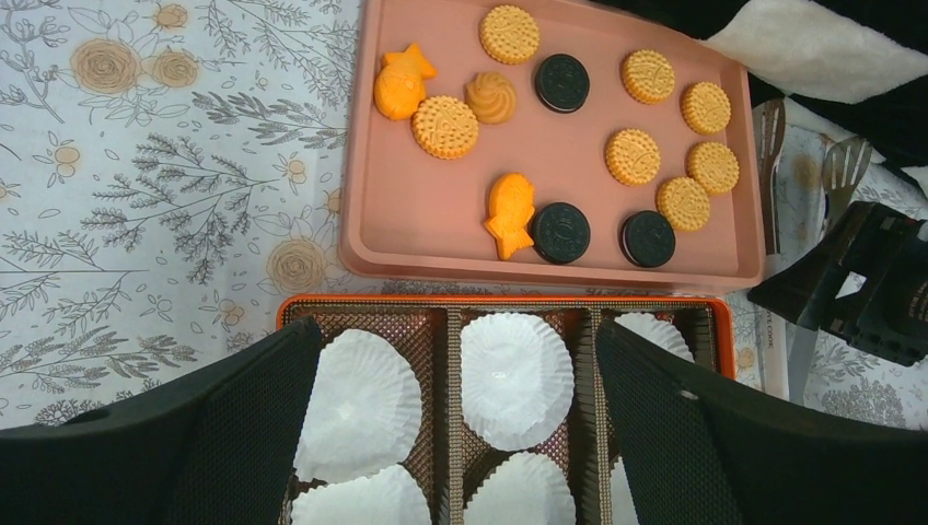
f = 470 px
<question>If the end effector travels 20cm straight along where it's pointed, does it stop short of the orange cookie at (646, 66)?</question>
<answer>Yes.</answer>
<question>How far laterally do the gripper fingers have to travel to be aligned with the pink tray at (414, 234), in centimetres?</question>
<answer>Left by 3.5cm.</answer>
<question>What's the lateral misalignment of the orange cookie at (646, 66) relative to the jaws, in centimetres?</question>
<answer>Right by 15.5cm.</answer>
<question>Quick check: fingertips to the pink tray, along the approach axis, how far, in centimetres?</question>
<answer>15.2cm.</answer>
